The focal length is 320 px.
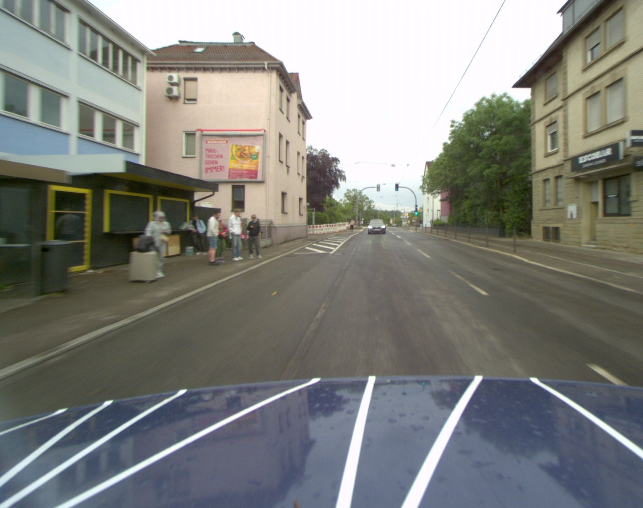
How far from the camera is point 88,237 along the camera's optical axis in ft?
31.9

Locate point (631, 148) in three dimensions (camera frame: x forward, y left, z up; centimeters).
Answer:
(911, -1089, 362)

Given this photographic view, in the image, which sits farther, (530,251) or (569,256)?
(530,251)

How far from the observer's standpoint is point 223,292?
8133mm

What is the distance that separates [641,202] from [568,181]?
15.3ft

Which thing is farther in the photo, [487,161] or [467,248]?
[487,161]

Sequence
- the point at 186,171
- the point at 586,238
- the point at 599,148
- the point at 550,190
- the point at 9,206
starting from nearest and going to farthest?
the point at 9,206 → the point at 599,148 → the point at 586,238 → the point at 550,190 → the point at 186,171

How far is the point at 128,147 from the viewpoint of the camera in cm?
1721

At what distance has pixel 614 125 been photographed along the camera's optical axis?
10.8 metres

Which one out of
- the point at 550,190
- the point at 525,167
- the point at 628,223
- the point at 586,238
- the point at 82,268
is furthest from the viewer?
the point at 525,167

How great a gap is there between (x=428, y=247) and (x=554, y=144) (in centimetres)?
1068

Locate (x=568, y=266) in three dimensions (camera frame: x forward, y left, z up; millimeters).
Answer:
(8943, -7840, -458)

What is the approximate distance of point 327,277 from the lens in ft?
30.3

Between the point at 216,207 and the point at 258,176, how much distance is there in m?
3.07

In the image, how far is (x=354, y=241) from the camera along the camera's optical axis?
72.3ft

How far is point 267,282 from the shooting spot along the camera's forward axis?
903cm

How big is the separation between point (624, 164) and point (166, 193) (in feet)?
59.1

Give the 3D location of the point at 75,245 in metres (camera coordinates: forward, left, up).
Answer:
(9.78, 6.49, 0.31)

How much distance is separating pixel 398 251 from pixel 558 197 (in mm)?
10608

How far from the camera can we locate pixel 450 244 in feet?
58.1

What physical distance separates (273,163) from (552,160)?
16473 mm

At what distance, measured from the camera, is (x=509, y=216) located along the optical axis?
826 inches

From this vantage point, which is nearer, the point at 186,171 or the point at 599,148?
the point at 599,148
